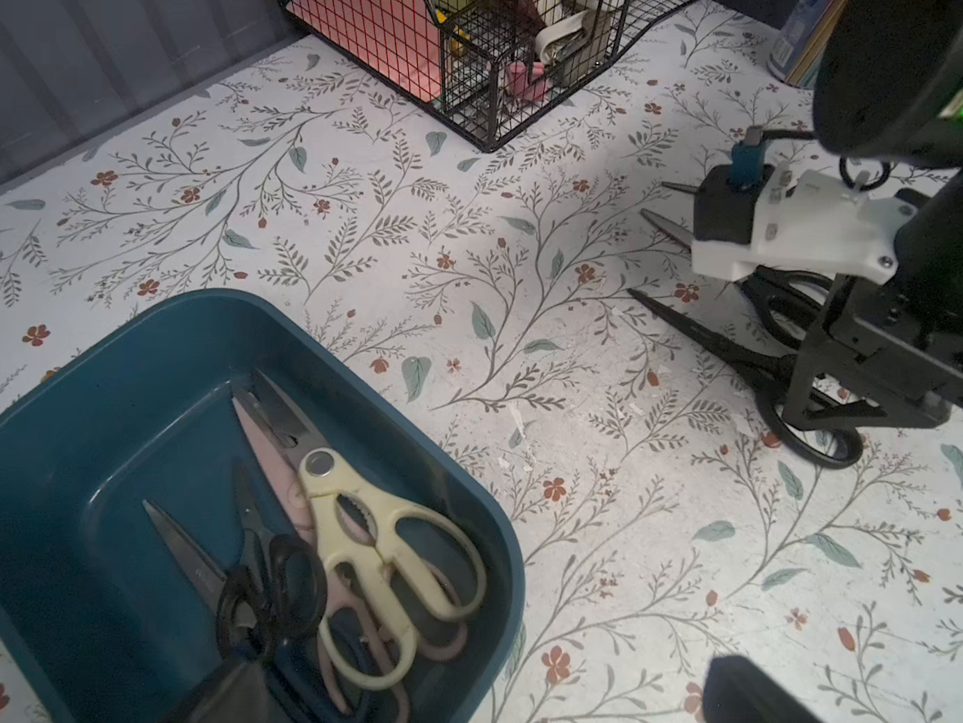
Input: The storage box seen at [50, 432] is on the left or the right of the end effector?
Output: left
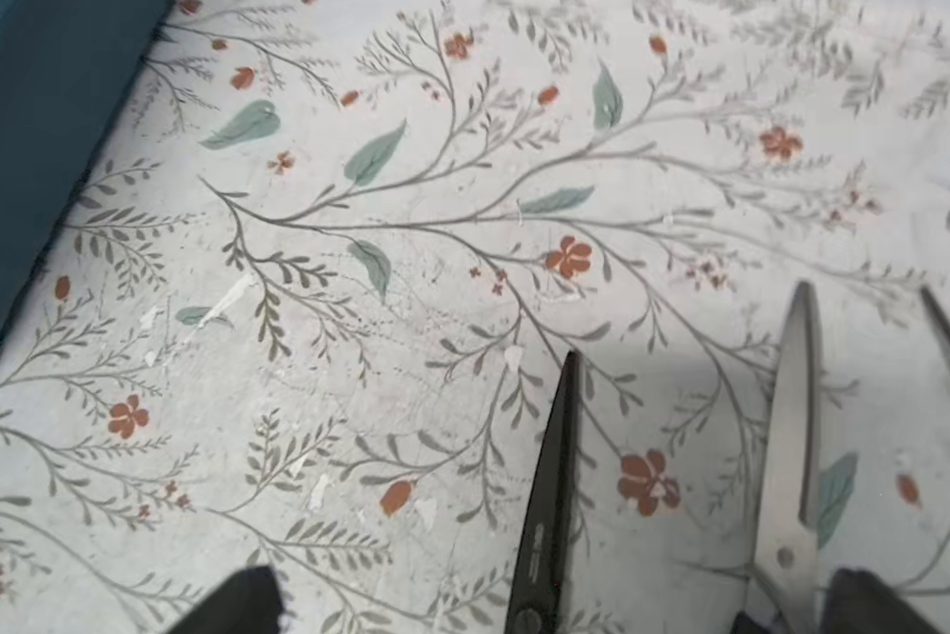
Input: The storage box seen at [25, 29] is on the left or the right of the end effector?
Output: left
